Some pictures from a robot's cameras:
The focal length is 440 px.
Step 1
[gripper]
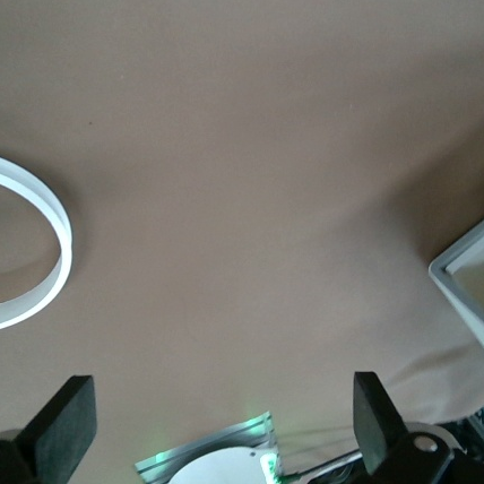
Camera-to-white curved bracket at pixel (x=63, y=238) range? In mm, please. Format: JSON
{"estimate_mm": 350}
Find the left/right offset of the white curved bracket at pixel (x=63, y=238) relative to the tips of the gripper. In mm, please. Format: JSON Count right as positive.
{"right_mm": -143}
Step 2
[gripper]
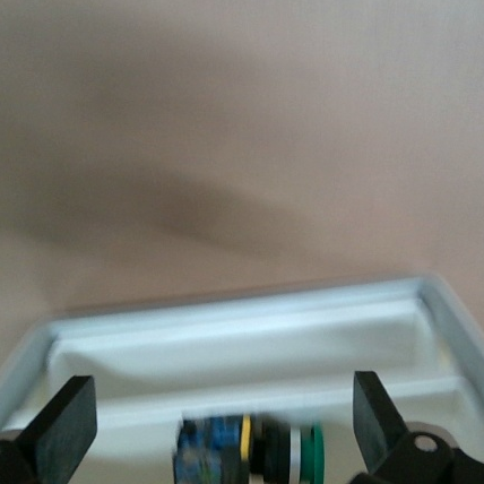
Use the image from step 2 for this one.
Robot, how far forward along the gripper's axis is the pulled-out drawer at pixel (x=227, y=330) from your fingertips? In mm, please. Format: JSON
{"estimate_mm": 132}
